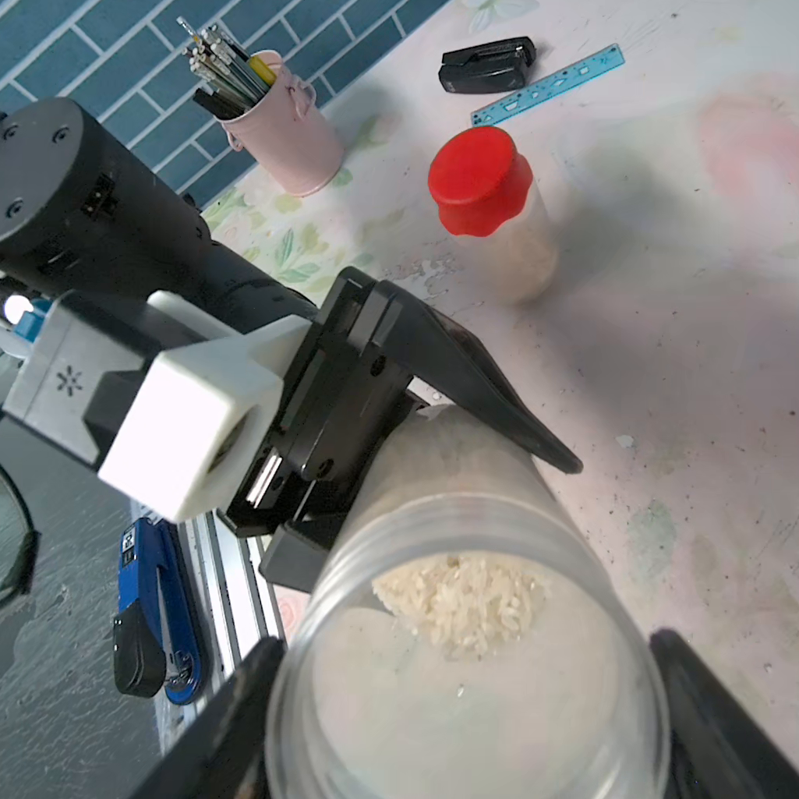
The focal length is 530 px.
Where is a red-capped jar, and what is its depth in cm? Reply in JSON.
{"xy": [480, 178], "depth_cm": 35.3}
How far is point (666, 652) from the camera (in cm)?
8.6
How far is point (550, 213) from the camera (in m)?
0.484
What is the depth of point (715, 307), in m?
0.391
